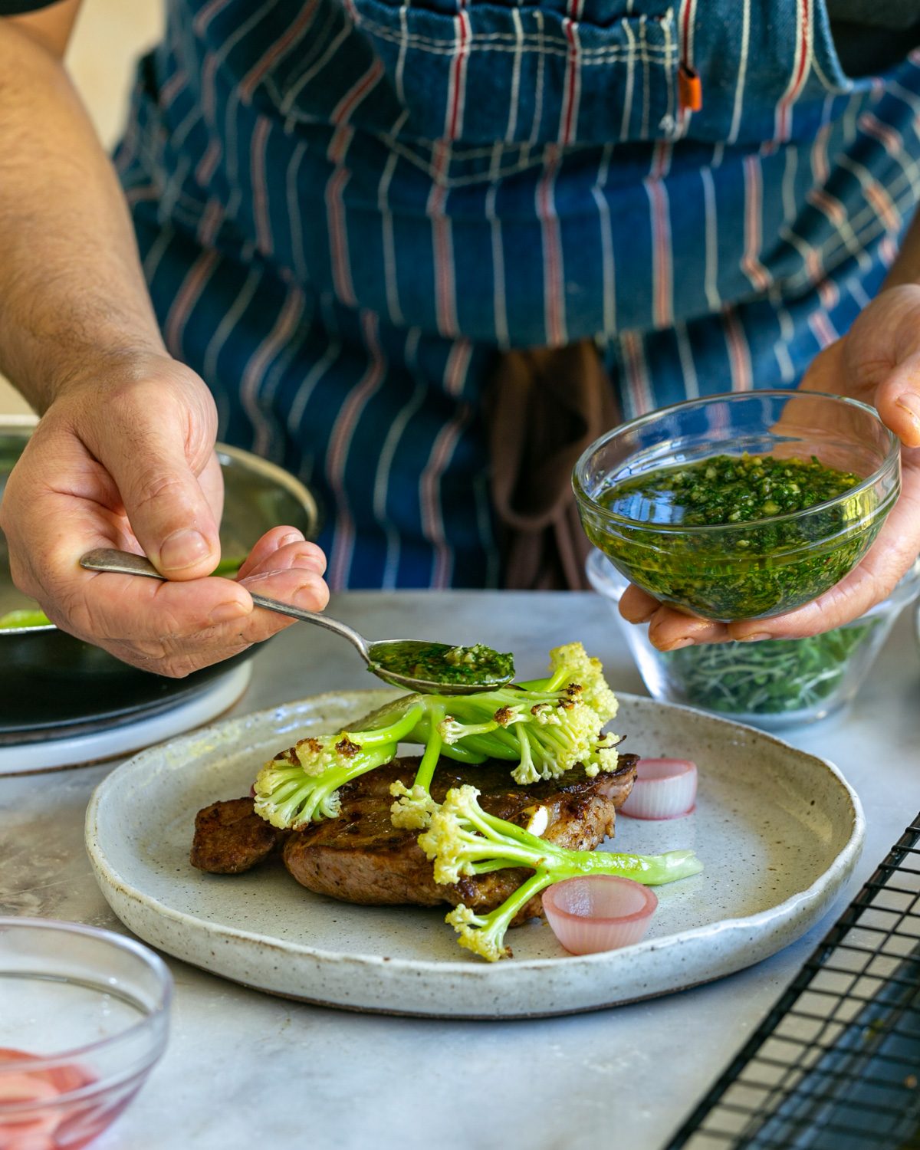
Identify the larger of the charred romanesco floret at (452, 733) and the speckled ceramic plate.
the speckled ceramic plate

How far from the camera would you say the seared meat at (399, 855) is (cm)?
roughly 67.5 centimeters

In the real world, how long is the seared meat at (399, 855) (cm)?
roughly 14.8 centimeters

